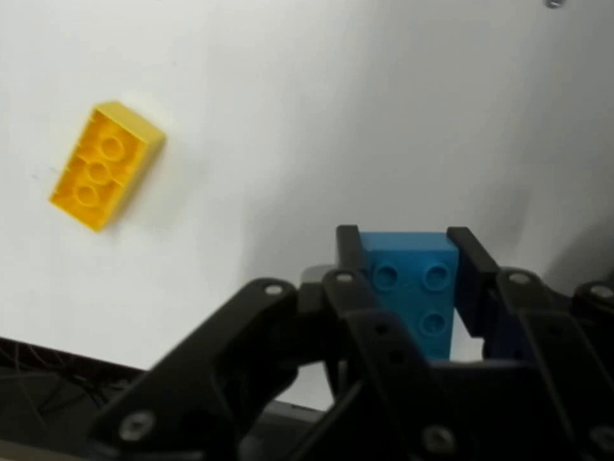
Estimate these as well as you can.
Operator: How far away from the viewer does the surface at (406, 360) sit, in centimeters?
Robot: 8.7
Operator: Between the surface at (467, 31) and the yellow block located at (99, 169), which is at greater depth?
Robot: yellow block located at (99, 169)
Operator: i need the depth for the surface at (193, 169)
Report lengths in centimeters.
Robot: 25.9
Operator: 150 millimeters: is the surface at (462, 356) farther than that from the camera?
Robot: yes
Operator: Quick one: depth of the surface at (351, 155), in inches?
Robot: 9.5
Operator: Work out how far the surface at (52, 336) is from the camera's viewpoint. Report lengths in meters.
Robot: 0.328
